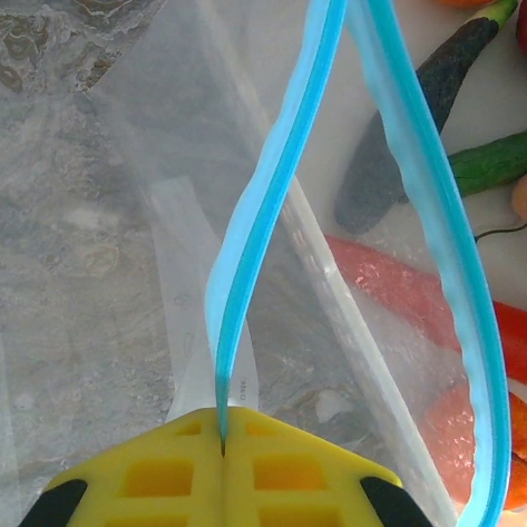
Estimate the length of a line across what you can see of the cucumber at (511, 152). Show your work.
Real size ≈ 2.4 cm
Endpoints: (506, 137), (520, 177)
Apparent size = √((520 - 506)² + (177 - 137)²) = 42 px
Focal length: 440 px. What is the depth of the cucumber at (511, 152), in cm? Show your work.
Depth = focal length × real size / apparent size = 440 × 2.4 / 42 = 25.1 cm
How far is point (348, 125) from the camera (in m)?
0.258
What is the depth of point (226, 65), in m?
0.260
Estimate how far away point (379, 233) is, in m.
0.256
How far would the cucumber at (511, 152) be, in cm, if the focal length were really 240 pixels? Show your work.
Depth = focal length × real size / apparent size = 240 × 2.4 / 42 = 13.7 cm
